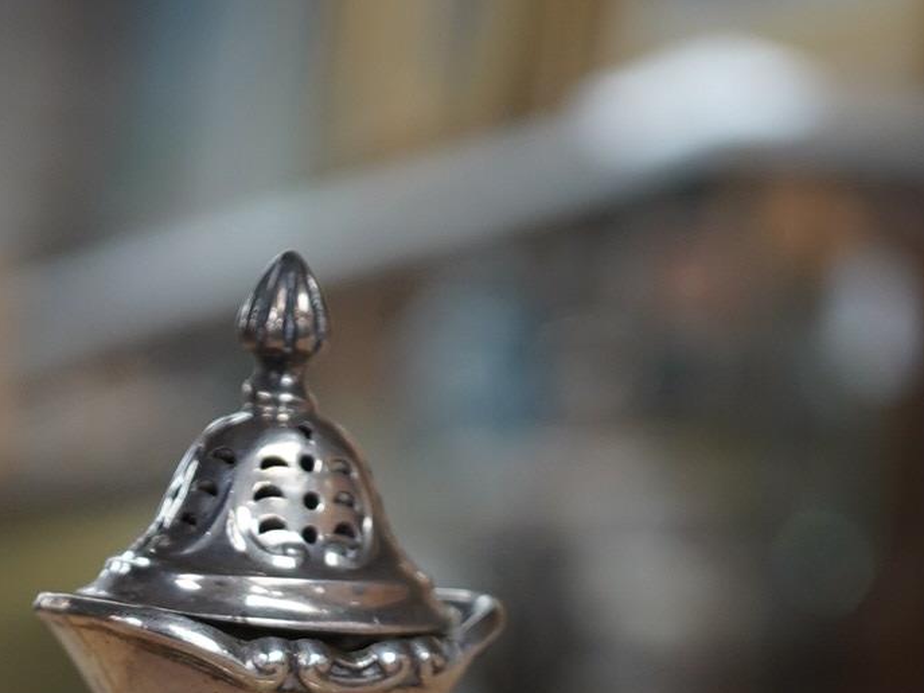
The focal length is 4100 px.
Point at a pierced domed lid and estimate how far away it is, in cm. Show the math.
Position in the image: (275, 505)
Opposite edges: (275, 261), (277, 629)
Size in pixels = sqrt((277 - 275)^2 + (629 - 261)^2) = 368 px
Physical size: about 2.9 cm
Distance = focal length * physical size / size in pixels = 4100 * 2.9 / 368 = 32.3 cm
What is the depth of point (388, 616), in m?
0.317
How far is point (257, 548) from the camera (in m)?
0.316
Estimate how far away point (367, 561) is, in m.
0.319
